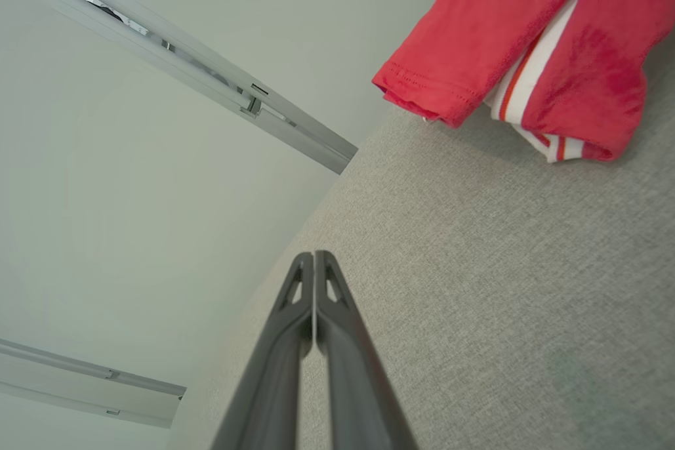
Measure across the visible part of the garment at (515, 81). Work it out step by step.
Real span ≈ 14.9 cm
Endpoints: (373, 81), (645, 81)
Span in the image = 645 - 373 = 272 px
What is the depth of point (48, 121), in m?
0.637
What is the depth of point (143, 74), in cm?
60.6
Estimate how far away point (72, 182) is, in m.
0.714
